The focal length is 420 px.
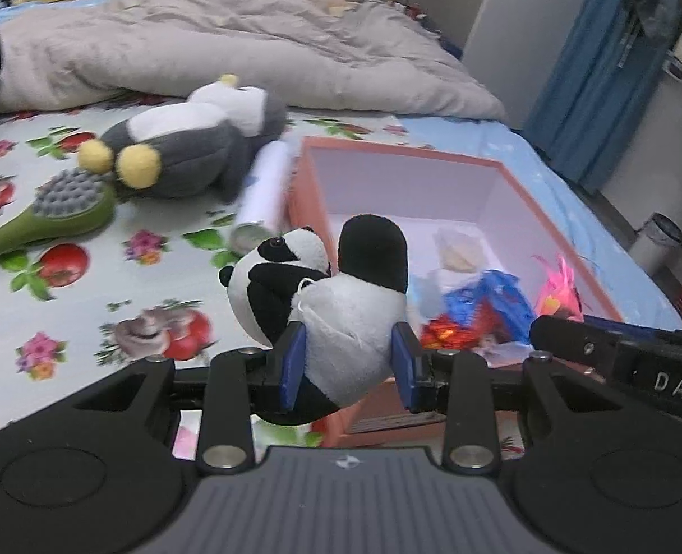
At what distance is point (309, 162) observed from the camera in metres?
0.463

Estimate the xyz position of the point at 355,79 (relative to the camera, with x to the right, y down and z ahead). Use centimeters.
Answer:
(2.9, -40.6, 79.8)

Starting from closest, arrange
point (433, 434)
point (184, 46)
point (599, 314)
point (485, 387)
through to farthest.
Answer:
point (485, 387) → point (433, 434) → point (599, 314) → point (184, 46)

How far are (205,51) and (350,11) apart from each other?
0.717m

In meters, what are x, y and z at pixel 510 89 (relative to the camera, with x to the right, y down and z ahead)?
(0.987, -1.068, 2.118)

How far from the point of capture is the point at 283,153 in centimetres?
58.3

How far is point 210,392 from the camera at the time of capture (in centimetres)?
8.4

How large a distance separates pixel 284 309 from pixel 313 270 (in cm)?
2.2

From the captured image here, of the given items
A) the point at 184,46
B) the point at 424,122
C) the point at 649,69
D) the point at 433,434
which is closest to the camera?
the point at 433,434

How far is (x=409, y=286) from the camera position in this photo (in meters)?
0.504

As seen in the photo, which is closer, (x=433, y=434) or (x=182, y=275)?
(x=433, y=434)

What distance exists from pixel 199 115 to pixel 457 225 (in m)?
0.419

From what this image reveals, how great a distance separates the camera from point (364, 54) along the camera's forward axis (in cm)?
97.1

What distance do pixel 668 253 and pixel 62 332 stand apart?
234.6 cm

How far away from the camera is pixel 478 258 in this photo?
1.886ft

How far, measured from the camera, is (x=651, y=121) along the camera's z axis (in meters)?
1.743

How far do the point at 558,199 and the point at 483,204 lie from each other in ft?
1.007

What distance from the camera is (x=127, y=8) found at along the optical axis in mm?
905

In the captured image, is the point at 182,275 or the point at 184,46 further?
the point at 184,46

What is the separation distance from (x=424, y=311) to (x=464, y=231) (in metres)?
0.210

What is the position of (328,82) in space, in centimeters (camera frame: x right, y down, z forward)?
(-2.6, -38.3, 76.5)

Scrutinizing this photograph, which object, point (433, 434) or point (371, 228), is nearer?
point (371, 228)

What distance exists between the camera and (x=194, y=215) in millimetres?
525
